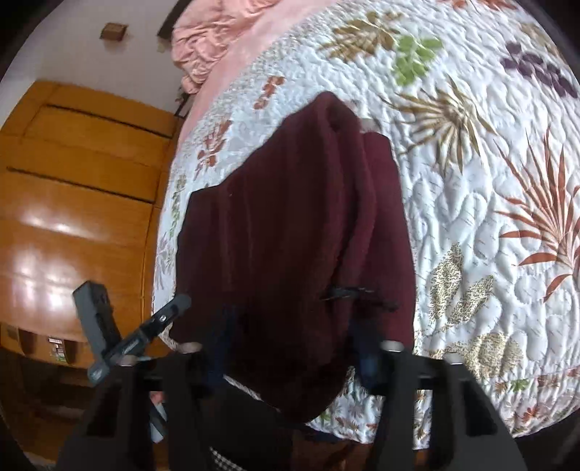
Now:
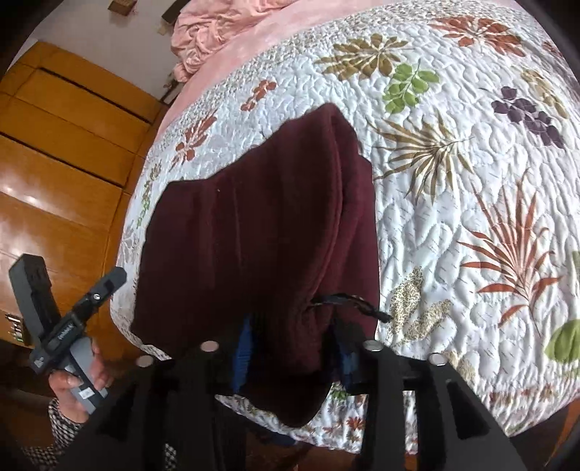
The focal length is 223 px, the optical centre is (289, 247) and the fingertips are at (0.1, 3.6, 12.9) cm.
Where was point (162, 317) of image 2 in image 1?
[198, 322]
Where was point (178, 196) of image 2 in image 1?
[199, 205]
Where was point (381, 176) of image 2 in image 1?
[405, 151]
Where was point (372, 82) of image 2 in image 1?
[378, 58]
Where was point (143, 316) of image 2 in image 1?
[180, 323]
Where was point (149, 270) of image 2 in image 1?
[182, 278]
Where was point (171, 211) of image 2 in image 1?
[195, 220]
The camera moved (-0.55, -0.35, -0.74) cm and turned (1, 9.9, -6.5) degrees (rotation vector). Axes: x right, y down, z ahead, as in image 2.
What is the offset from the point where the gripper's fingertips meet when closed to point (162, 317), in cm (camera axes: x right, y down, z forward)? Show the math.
Same point in image 1: (198, 322)
Lens distortion: too large to triangulate
Depth ≈ 19.4 cm
Right of the camera ≈ -13.1 cm
Down from the camera ≈ 7.1 cm
Offset = (right, down, depth) - fingertips = (-13.1, 7.1, 19.4) - (0.1, 3.6, 12.9) = (-13.2, 3.5, 6.5) cm
Is that point where the fingertips would close? no
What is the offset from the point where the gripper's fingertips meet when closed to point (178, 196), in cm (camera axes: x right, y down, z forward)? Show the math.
Same point in image 1: (199, 205)
Lens distortion: too large to triangulate
Depth ≈ 24.2 cm
Right of the camera ≈ -13.6 cm
Down from the camera ≈ -6.2 cm
Offset = (right, down, depth) - fingertips = (-13.6, -6.2, 24.2) - (0.1, 3.6, 12.9) = (-13.7, -9.8, 11.3) cm
Is that point where the fingertips would close? no
